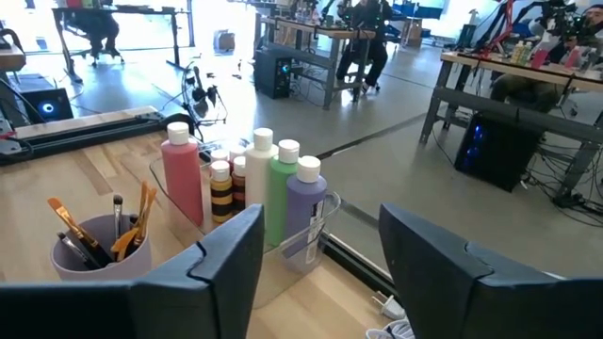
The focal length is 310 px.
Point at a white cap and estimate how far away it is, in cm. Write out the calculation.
Position in the image: (308, 163)
Edges: (307, 182), (309, 156)
Size in the image = sqrt((309 - 307)**2 + (182 - 156)**2) = 26 px
Physical size ~ 3.1 cm
Distance = focal length * physical size / size in the image = 310 * 3.1 / 26 = 37.0 cm
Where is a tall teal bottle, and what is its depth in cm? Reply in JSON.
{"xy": [284, 163], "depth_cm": 39.9}
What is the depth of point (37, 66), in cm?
346.8
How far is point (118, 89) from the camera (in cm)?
318.9
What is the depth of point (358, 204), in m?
1.97
